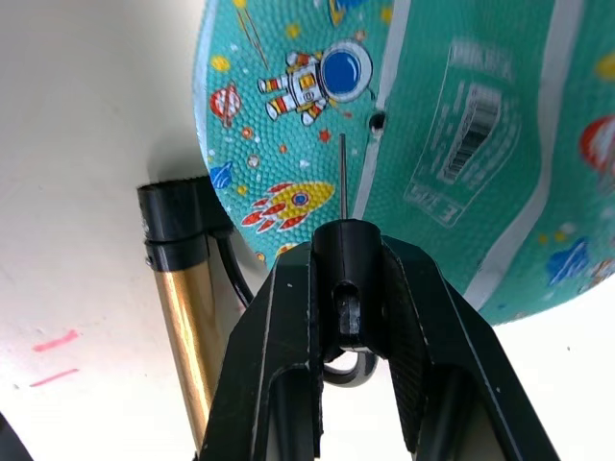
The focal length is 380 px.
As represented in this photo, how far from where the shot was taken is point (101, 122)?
16.3 centimetres

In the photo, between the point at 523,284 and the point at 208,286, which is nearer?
the point at 523,284

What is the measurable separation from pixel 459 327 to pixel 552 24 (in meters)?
0.071

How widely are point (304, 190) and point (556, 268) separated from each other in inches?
3.10

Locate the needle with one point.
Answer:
(343, 177)

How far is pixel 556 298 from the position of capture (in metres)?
0.104

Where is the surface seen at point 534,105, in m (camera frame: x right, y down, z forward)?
(0.057, -0.031, 0.093)

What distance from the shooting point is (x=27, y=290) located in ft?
0.574

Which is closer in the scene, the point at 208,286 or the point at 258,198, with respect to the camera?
the point at 258,198

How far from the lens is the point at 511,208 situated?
0.104 meters

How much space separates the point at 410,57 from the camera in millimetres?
112

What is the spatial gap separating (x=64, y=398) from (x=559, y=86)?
0.250 metres

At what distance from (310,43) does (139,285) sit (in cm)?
14.4

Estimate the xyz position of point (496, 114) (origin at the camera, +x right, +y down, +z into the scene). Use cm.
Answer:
(5.2, -3.1, 10.4)

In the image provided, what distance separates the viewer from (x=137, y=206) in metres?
0.179

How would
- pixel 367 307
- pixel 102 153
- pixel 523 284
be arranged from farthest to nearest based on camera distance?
pixel 102 153, pixel 523 284, pixel 367 307

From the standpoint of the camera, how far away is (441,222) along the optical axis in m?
0.120

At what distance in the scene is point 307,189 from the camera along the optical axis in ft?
0.433
